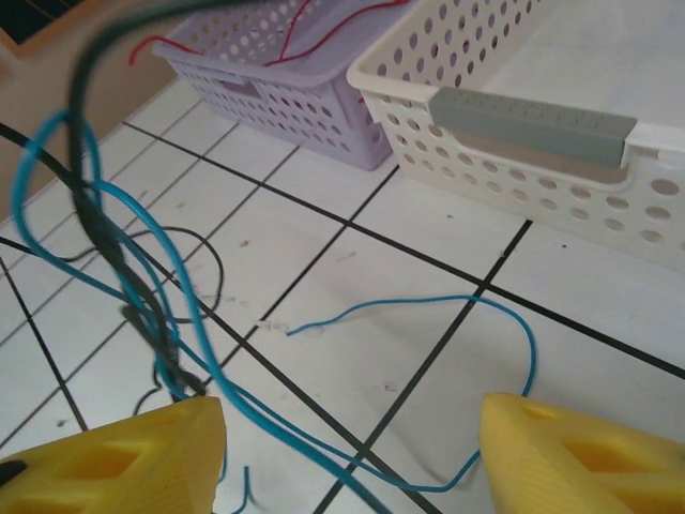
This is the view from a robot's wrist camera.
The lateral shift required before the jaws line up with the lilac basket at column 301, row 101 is 3 centimeters left.
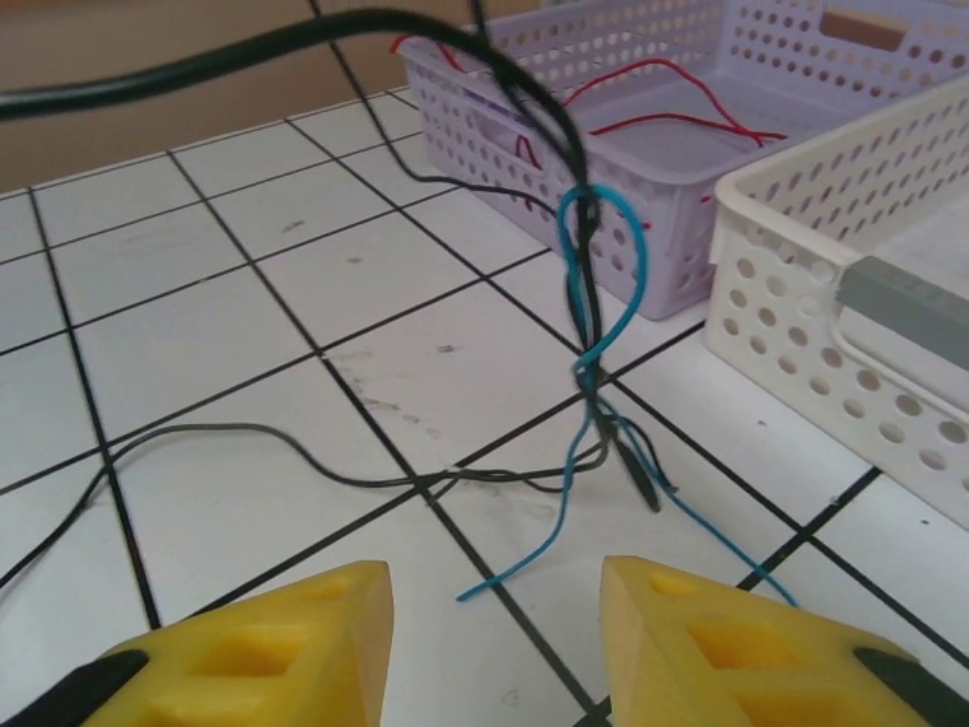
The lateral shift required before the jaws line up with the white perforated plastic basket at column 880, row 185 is 20 centimeters right.
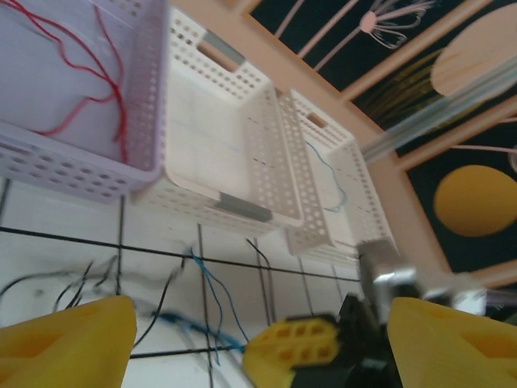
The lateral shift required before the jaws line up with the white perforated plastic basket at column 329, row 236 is 10 centimeters right.
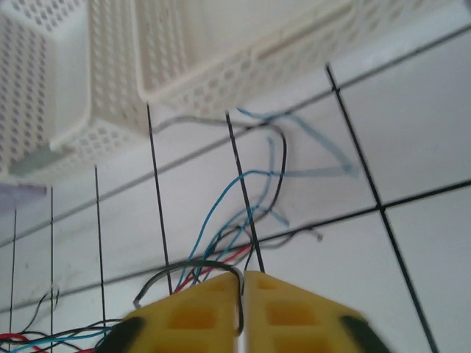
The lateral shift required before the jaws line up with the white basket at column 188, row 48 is 5 centimeters left.
